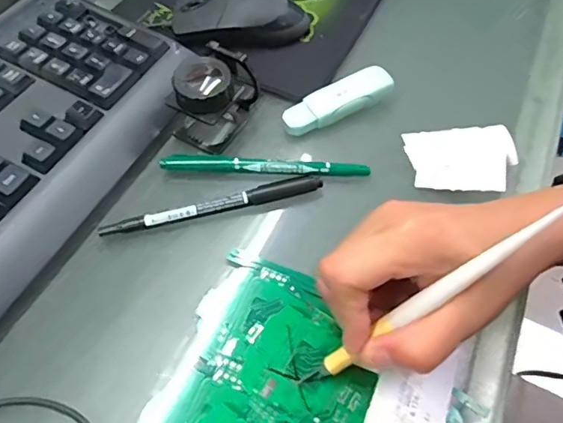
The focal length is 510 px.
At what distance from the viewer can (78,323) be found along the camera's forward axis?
29.3cm

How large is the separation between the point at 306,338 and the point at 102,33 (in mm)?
270

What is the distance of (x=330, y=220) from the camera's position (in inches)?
13.43

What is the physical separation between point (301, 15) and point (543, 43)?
0.212 m

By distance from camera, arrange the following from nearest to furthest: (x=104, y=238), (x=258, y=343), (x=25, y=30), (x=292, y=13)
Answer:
(x=258, y=343), (x=104, y=238), (x=25, y=30), (x=292, y=13)

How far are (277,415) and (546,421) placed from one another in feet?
1.105

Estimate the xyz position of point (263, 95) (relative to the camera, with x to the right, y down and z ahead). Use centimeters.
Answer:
(-1.4, -9.0, 38.8)

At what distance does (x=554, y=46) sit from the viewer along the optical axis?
16.86 inches

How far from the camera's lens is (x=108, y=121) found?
1.142ft

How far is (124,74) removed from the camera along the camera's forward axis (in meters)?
0.359

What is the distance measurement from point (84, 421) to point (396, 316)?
0.159 meters

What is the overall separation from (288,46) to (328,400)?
0.276 meters

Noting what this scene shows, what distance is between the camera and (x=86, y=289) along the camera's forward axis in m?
0.303

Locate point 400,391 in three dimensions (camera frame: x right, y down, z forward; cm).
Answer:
(5.9, 8.7, 26.7)

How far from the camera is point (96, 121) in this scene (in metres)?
0.346

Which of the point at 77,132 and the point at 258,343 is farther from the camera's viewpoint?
the point at 77,132

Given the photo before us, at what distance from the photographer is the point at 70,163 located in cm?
33.1

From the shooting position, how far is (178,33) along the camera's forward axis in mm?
405

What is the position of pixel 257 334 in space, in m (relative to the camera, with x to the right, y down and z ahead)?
(-0.013, 0.064, 0.287)

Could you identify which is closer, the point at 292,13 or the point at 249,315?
the point at 249,315

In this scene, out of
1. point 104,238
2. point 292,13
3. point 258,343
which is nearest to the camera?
point 258,343

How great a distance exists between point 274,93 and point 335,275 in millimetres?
195
